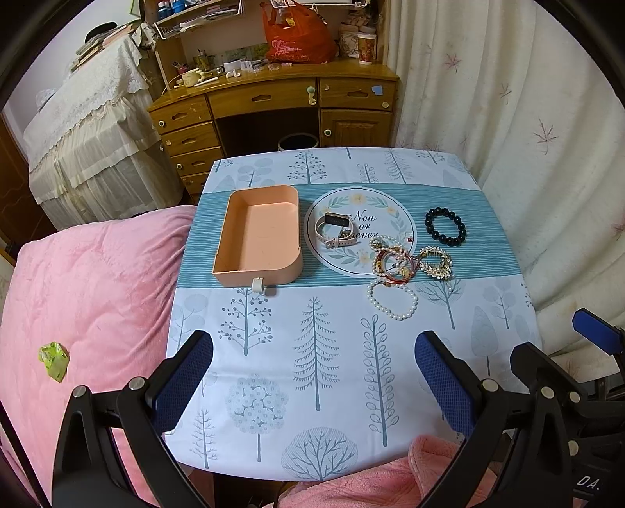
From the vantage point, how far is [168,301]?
0.54 m

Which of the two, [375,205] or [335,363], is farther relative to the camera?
[375,205]

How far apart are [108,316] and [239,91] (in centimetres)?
98.4

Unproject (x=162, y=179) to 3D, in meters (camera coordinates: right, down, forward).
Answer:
(-0.860, -0.492, 1.135)

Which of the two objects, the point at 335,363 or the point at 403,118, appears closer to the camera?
the point at 335,363

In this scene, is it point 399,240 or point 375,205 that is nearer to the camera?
point 399,240

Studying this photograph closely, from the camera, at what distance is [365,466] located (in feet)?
0.75

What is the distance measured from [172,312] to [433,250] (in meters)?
0.46

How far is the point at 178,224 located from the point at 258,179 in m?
0.31

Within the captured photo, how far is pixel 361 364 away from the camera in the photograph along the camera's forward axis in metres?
0.30

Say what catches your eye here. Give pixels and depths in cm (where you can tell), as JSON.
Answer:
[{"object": "pearl bracelet", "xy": [391, 297]}, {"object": "gold leaf bracelet", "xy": [436, 262]}, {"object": "pink quilt", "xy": [77, 297]}, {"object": "empty peach tray", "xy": [257, 238], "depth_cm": 41.4}, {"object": "table", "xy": [313, 390], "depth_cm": 29.0}, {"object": "black bead bracelet", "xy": [445, 232]}]

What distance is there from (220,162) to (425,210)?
0.50 metres

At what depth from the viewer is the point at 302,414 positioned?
0.27 meters

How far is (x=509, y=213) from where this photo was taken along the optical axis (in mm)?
380

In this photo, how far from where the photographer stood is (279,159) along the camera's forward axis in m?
0.53

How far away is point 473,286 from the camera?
1.134 ft

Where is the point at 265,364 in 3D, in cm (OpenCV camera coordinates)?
(-6.4, 13.8, 31.1)

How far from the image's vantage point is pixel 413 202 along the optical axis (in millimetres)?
444
